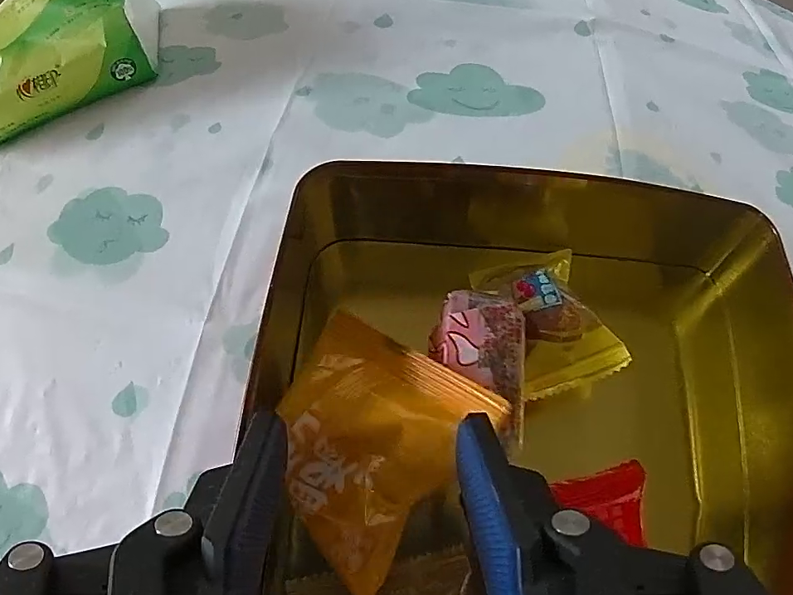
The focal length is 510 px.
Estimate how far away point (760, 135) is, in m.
0.231
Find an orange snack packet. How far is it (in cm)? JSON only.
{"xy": [372, 415], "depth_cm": 13.7}
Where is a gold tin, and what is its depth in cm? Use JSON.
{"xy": [686, 276], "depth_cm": 18.8}
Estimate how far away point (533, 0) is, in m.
0.289
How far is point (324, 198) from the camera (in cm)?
16.7
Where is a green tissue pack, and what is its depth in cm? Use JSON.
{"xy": [68, 41], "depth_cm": 22.6}
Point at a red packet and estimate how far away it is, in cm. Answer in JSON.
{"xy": [612, 494], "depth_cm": 14.4}
